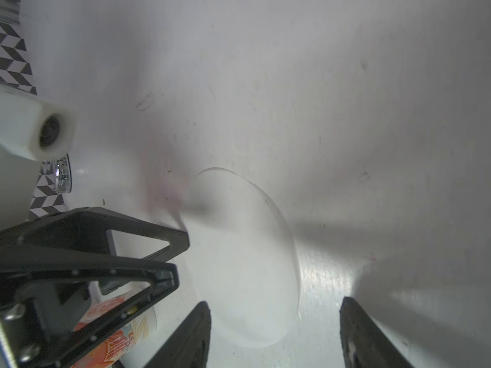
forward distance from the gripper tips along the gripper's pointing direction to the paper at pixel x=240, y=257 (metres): 0.044
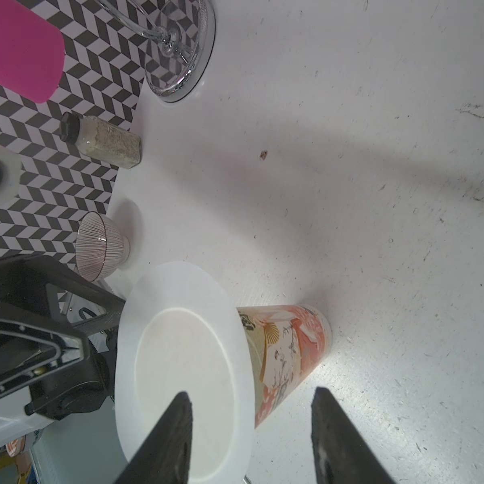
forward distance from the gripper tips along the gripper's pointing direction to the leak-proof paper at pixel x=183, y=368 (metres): 0.038
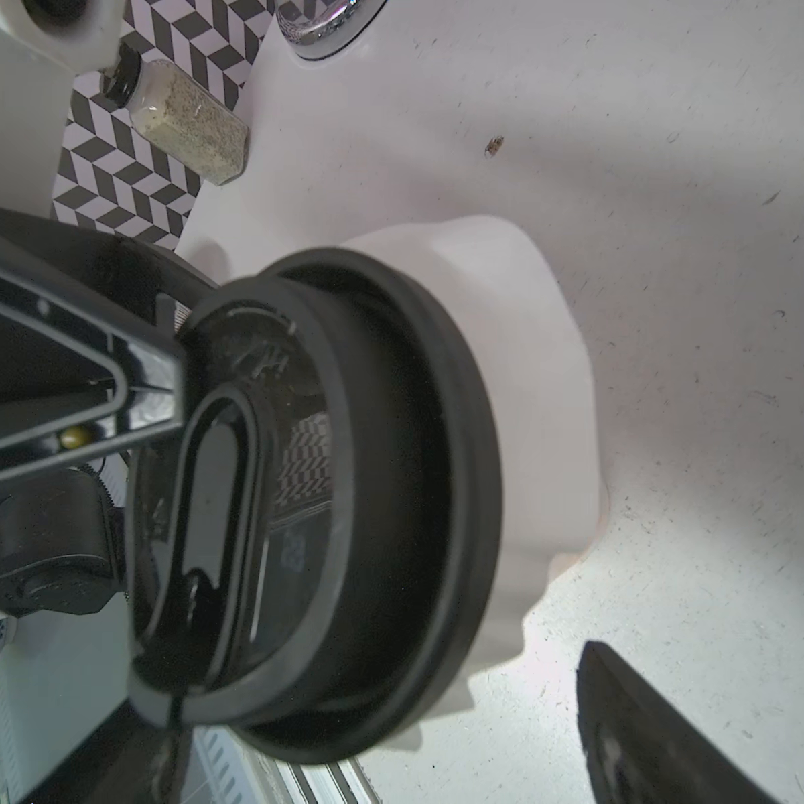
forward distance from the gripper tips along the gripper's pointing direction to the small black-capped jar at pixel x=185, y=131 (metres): 0.367
